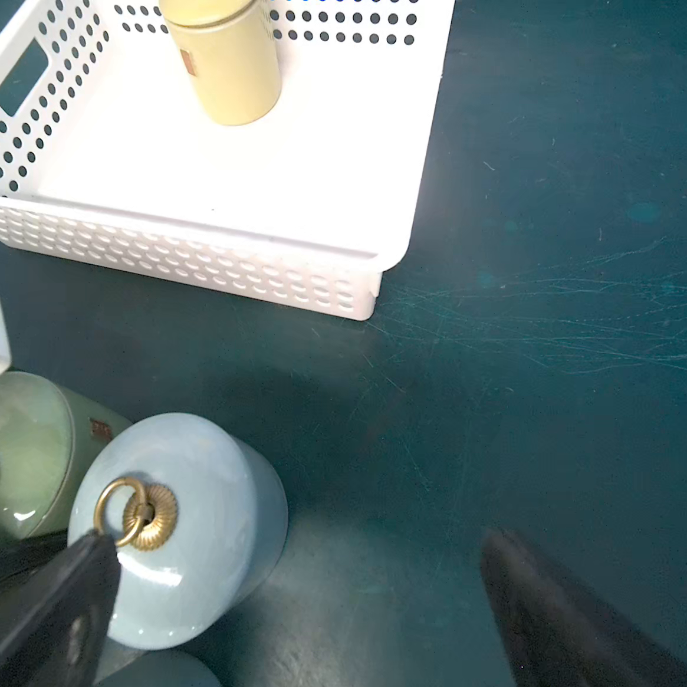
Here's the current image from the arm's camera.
1. Would the tea canister located at (180, 490) get closer to the centre if the camera's view shifted right? Answer in JSON.
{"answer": "no"}
2. Swiping the tea canister located at (180, 490) toward the gripper: right or left, from the camera's view? Answer in JSON.
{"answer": "right"}
